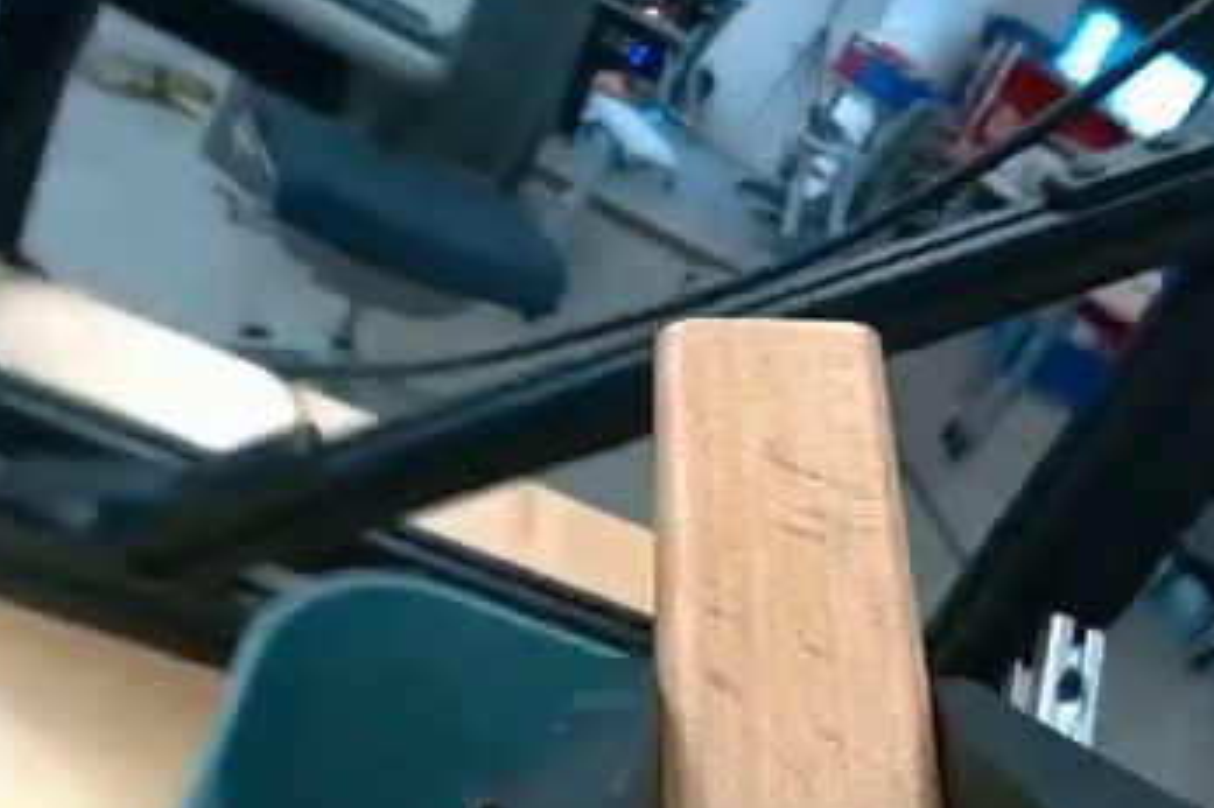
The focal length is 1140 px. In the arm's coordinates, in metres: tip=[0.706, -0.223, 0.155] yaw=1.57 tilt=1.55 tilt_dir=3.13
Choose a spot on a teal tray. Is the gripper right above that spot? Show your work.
Teal tray: pixel (400, 687)
Going straight down, the gripper lands at: (800, 740)
Error right in the image ~ -0.038 m
Error up in the image ~ 0.097 m
Image right, in the arm's axes = (cos(yaw), sin(yaw)) = (cos(1.57), sin(1.57)) = (0.001, 1.000)
Image up, in the arm's axes = (-sin(yaw), cos(yaw)) = (-1.000, 0.001)
Move = error right * image right + error up * image up = -0.038 * (0.001, 1.000) + 0.097 * (-1.000, 0.001) = (-0.097, -0.038) m
New position = tip + move = (0.706, -0.223) + (-0.097, -0.038) = (0.609, -0.261) m
Distance to move = sqrt((-0.097)**2 + (-0.038)**2) = 0.104 m
Lined up (within 0.02 m)? 0.104 >= 0.02, so no
